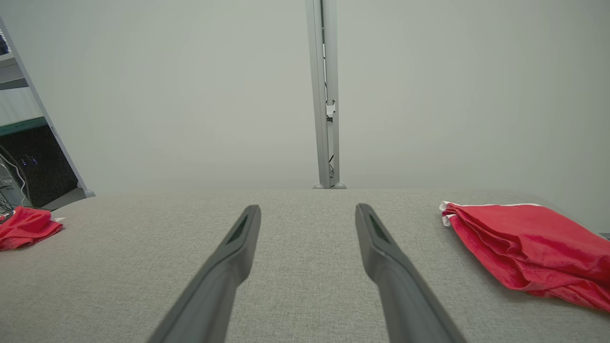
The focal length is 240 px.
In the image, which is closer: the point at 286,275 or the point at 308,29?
the point at 286,275

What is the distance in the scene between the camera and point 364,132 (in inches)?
27.14

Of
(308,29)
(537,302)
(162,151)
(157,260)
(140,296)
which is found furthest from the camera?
(162,151)

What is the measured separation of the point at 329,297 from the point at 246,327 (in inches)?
3.29

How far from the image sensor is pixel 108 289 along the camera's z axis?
10.57 inches

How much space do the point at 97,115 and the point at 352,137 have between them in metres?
0.862

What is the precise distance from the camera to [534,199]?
1.311ft

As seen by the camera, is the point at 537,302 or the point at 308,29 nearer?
the point at 537,302

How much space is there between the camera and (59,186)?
1.495 m

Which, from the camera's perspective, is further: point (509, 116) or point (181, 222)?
point (509, 116)

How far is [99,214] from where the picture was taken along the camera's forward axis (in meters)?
0.461

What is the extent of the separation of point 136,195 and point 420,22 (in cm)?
79.3

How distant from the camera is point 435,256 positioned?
272 millimetres

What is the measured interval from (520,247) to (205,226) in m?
0.392

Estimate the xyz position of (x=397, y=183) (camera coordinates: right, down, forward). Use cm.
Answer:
(29.7, -2.0, 74.5)

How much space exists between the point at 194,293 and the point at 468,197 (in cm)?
46.4

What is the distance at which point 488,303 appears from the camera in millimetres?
215

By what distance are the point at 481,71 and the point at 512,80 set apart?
3.23 inches

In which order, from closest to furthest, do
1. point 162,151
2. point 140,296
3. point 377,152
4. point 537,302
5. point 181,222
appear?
point 537,302
point 140,296
point 181,222
point 377,152
point 162,151

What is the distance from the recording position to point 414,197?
0.415 meters

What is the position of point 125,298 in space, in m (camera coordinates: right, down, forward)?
(-0.200, 0.122, 0.256)

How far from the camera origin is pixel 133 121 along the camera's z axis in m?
0.776

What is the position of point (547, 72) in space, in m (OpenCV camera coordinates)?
(0.599, -0.288, 0.539)
